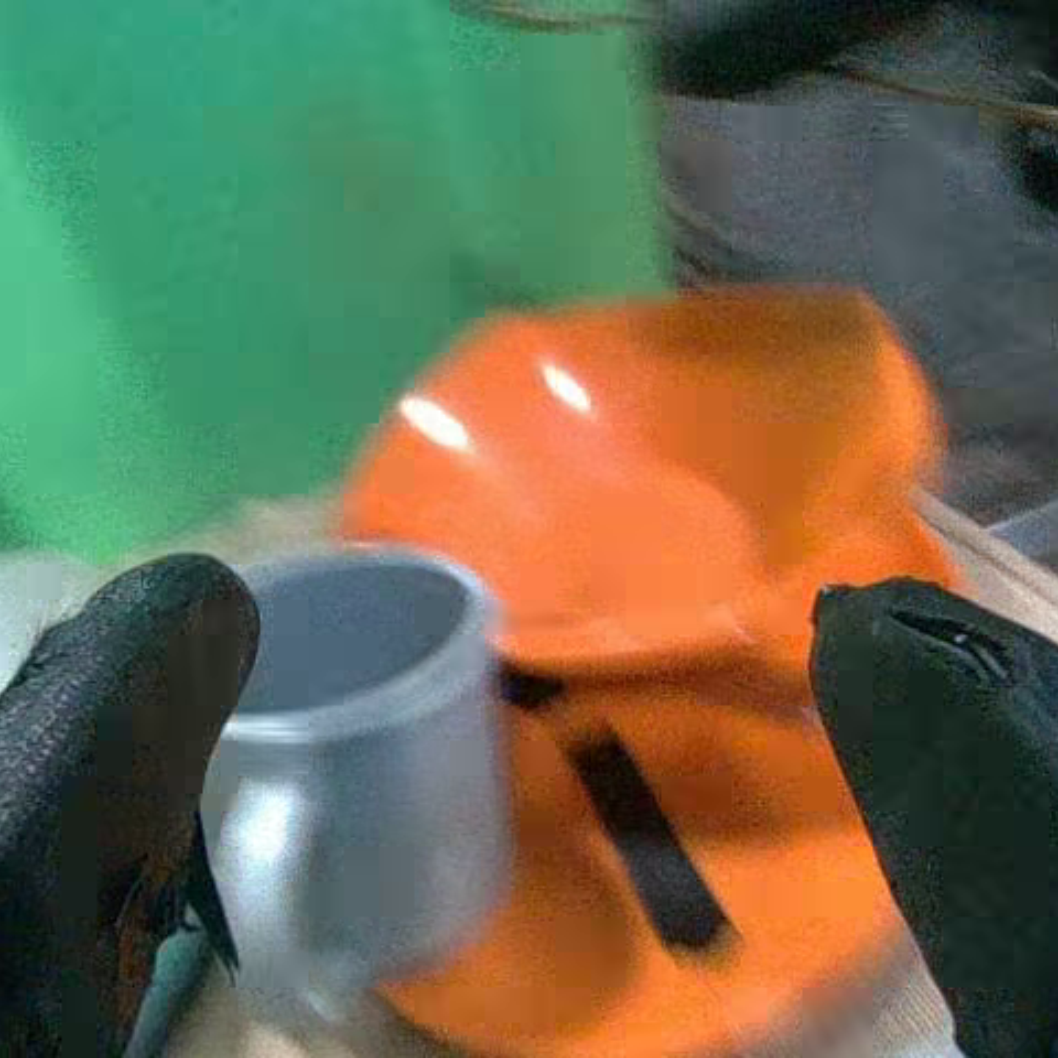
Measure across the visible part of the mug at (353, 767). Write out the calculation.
Actual span ≈ 10.9 cm
Edges: (353, 552), (353, 1001)
Span in the image = 1001 − 552 = 449 px
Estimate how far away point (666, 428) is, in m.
0.35
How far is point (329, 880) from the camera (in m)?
0.19
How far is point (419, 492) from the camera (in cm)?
33.2
